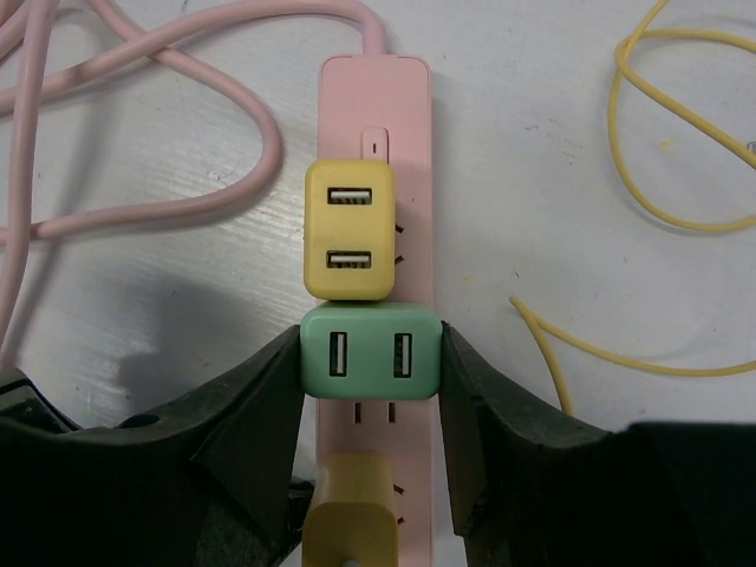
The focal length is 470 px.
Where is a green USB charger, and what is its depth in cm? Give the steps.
Pixel: (366, 351)
Edges: (301, 351), (440, 351)
Size in pixels = 440 − 301 = 139 px
Real size ≈ 3.8 cm
Distance from the camera = focal length × real size / size in pixels = 470 × 3.8 / 139 = 12.8 cm
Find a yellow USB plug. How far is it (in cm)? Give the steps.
Pixel: (350, 194)
Edges: (349, 160), (349, 299)
Size in pixels = 299 − 160 = 139 px
Real size ≈ 3.7 cm
Distance from the camera = focal length × real size / size in pixels = 470 × 3.7 / 139 = 12.5 cm
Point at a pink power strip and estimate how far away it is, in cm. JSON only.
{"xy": [376, 103], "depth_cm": 16.3}
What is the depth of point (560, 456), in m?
0.043
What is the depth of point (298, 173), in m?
0.193
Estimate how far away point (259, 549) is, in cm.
9.6
